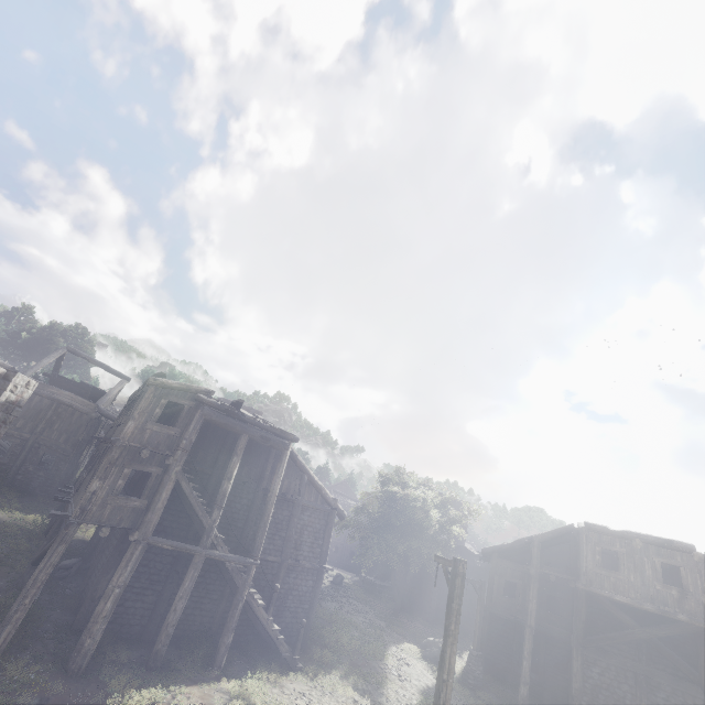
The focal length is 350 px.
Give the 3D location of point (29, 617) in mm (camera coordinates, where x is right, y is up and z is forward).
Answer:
(-11307, -9265, 12328)

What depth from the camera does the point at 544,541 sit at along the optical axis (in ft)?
75.6

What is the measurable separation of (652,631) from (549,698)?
28.7ft

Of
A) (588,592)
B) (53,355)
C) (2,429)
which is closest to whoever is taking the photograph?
(2,429)

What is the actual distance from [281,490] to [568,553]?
22021 millimetres

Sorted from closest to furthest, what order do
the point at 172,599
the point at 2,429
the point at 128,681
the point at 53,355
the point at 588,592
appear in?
the point at 128,681 < the point at 2,429 < the point at 172,599 < the point at 588,592 < the point at 53,355

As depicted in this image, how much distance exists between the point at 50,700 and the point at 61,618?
4.29 metres

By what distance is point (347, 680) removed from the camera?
1573cm

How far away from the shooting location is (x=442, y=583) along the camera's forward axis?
34.7m

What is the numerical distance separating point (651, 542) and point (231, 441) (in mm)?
21472

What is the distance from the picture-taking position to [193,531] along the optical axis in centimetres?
1586

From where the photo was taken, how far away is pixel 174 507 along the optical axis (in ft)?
51.7

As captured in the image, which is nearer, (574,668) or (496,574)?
(574,668)

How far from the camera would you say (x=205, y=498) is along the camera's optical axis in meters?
16.4

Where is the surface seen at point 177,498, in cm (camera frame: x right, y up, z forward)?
(-788, -659, 1591)

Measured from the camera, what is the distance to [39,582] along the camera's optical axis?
11203 mm

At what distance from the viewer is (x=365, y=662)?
17578mm

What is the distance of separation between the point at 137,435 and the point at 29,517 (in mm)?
11559

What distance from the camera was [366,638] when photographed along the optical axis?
68.1 ft

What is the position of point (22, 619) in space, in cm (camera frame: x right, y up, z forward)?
(-1110, -899, 1186)

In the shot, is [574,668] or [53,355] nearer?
[574,668]

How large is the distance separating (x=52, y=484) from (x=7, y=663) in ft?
47.6

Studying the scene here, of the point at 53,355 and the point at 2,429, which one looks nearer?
the point at 2,429
